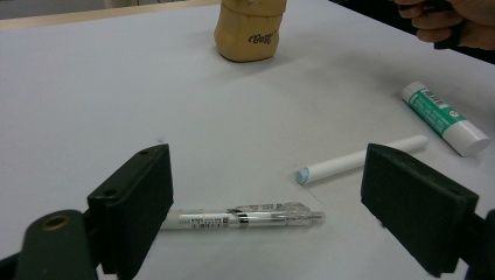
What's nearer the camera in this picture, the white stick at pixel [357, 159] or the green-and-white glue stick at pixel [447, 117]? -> Going with the white stick.
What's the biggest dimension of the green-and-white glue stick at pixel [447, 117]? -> It comes to about 9.8 cm.
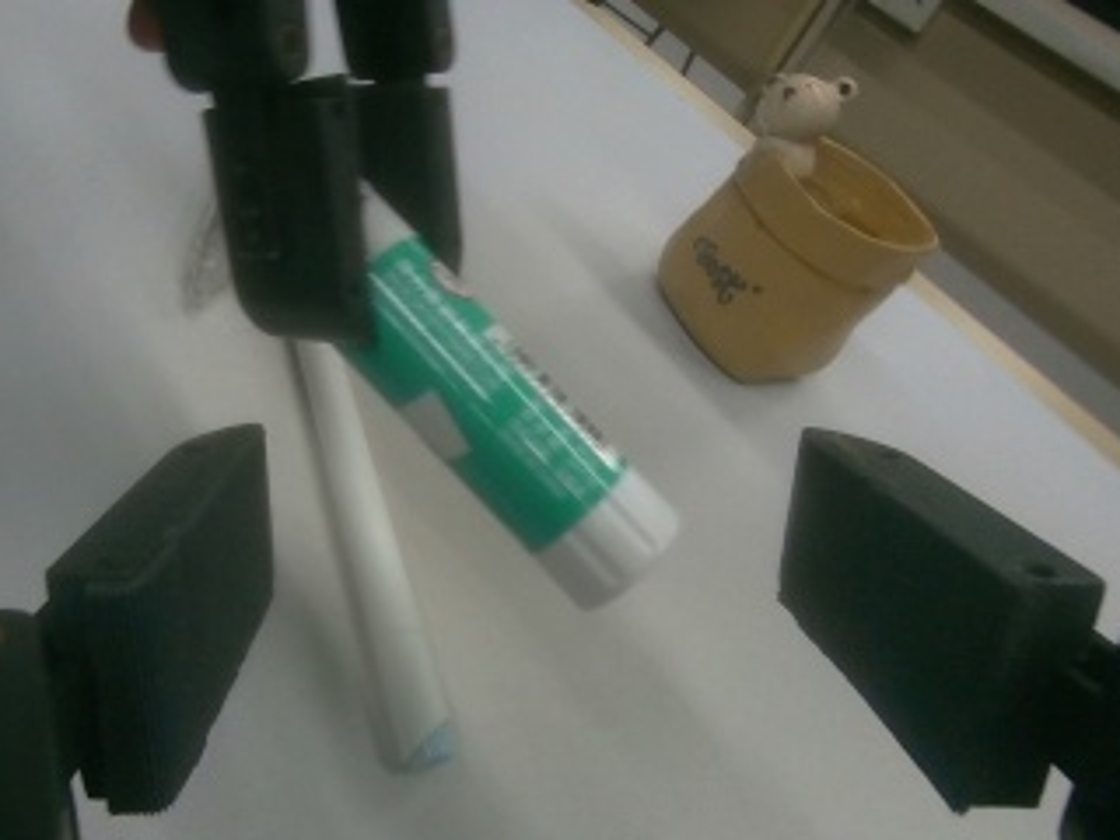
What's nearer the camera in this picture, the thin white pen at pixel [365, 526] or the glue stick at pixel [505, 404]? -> Going with the glue stick.
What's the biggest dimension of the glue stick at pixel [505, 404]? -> It comes to about 6.6 cm.
